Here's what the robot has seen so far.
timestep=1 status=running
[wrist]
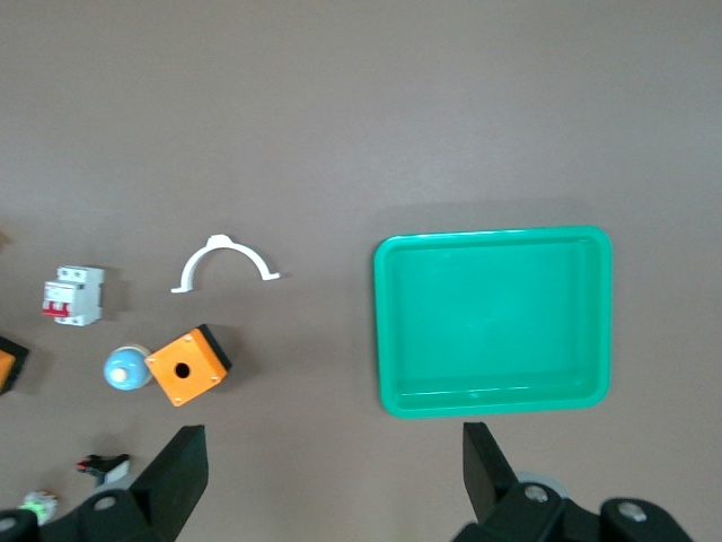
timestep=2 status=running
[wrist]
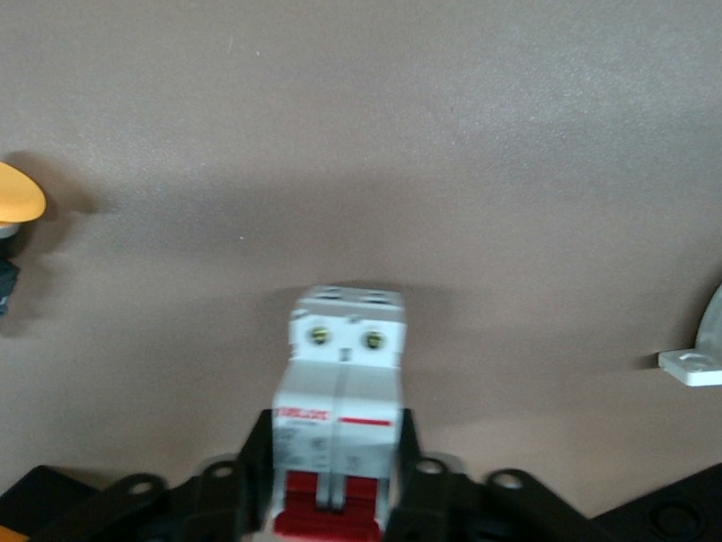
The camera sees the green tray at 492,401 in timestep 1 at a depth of 62.8 centimeters.
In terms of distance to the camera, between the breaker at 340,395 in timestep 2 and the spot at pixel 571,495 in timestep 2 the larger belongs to the spot at pixel 571,495 in timestep 2.
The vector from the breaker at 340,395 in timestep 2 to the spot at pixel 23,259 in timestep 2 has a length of 15.3 centimeters.
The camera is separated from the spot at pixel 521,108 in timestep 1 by 60.1 centimeters.
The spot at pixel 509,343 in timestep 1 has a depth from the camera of 63.8 centimeters.
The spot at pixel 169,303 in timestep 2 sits 18.3 centimeters from the camera.
